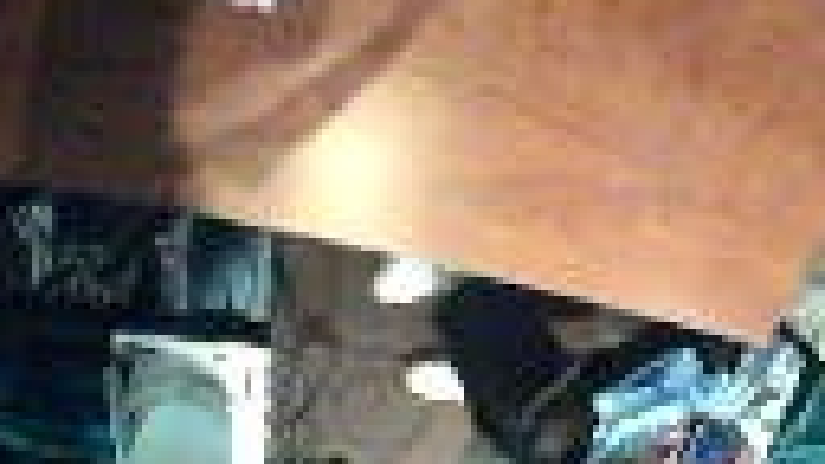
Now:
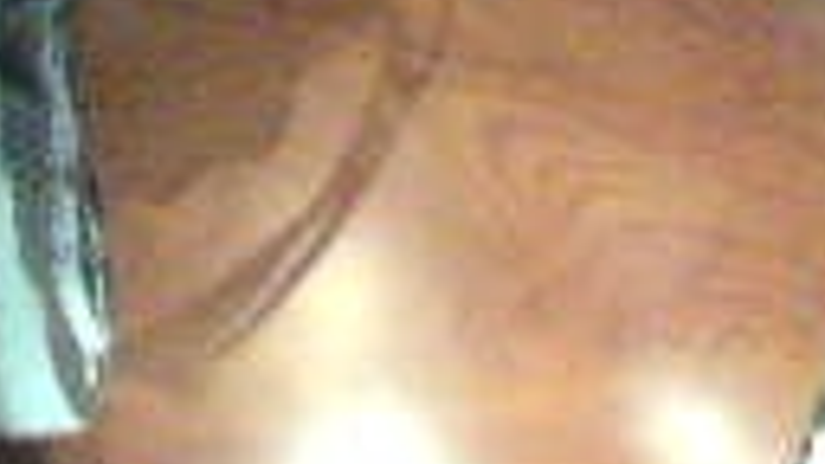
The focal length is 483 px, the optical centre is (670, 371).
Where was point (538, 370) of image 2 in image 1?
[635, 71]
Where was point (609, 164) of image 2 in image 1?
out of view
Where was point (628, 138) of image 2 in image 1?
out of view
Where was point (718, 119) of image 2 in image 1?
out of view
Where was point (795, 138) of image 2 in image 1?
out of view
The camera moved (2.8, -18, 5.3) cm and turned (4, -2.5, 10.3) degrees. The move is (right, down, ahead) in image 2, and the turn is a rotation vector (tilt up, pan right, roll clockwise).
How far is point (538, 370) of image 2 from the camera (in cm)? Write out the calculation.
In image 1: (635, 71)
Lens distortion: too large to triangulate
Depth by eye: about 26.4 cm
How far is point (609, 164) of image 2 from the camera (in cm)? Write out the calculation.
In image 1: out of view, so can't triangulate
Depth by eye: about 23.9 cm
